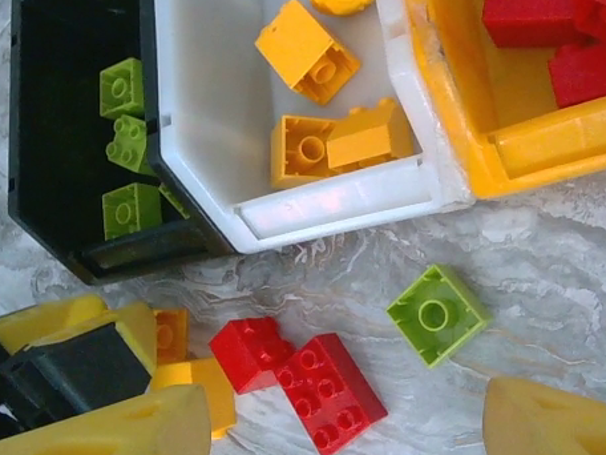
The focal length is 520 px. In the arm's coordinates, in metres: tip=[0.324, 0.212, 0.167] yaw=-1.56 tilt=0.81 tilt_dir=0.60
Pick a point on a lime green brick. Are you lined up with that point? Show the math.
Lime green brick: at (437, 314)
Where the gripper would land, going straight down: (524, 351)
Gap right in the picture ≈ -0.031 m
Gap up in the picture ≈ 0.015 m
Picture right, in the arm's axes = (cos(yaw), sin(yaw)) = (cos(-1.56), sin(-1.56)) = (0.011, -1.000)
Picture up, in the arm's axes = (-sin(yaw), cos(yaw)) = (1.000, 0.011)
Move = gap right × picture right + gap up × picture up = -0.031 × (0.011, -1.000) + 0.015 × (1.000, 0.011) = (0.015, 0.031) m
Goal = tip + move = (0.324, 0.212) + (0.015, 0.031) = (0.339, 0.243) m
Distance to move = √(0.015² + 0.031²) = 0.034 m
Lined up (within 0.02 m)? 0.034 ≥ 0.02, so no
